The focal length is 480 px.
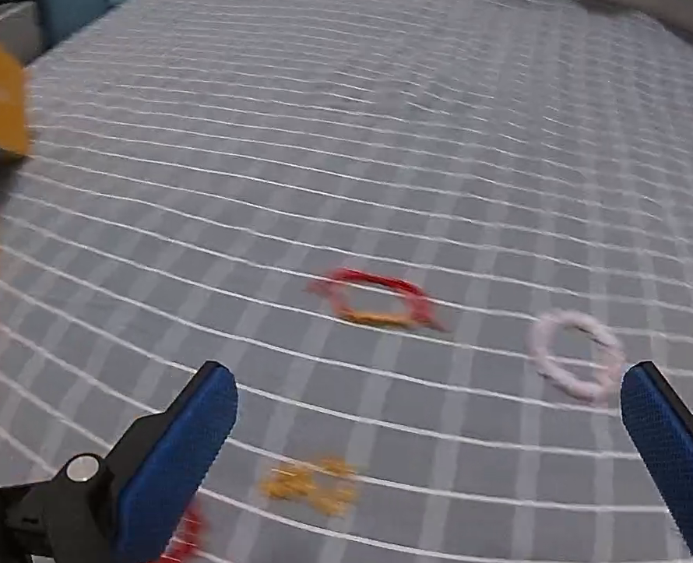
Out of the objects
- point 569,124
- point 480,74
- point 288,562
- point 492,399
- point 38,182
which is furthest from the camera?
point 480,74

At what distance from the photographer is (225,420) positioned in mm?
110

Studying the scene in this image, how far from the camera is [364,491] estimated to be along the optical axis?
0.842ft

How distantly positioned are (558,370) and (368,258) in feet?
0.579

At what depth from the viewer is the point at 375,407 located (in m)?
0.294

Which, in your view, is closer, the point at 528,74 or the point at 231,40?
the point at 528,74

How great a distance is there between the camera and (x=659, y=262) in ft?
1.257

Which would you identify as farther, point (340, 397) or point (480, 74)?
point (480, 74)

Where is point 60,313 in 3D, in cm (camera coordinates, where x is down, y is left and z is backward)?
(3.1, 23.9, -34.7)

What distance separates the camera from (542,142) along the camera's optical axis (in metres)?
0.548

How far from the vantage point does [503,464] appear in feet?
0.859

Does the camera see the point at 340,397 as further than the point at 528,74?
No

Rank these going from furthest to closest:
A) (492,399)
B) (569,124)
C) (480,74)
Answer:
(480,74), (569,124), (492,399)

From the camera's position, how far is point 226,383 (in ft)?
0.370

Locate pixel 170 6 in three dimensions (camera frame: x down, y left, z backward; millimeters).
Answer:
(-611, 436, -928)

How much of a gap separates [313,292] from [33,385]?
23.6 centimetres

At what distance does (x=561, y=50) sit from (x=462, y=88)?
0.276 meters

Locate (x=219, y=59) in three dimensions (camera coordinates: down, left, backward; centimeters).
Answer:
(-36.8, 23.1, -73.9)

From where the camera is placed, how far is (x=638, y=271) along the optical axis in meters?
0.375

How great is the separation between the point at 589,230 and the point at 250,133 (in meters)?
0.401

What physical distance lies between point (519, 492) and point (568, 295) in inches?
6.99

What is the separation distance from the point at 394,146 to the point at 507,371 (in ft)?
1.028

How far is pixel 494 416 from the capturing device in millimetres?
285
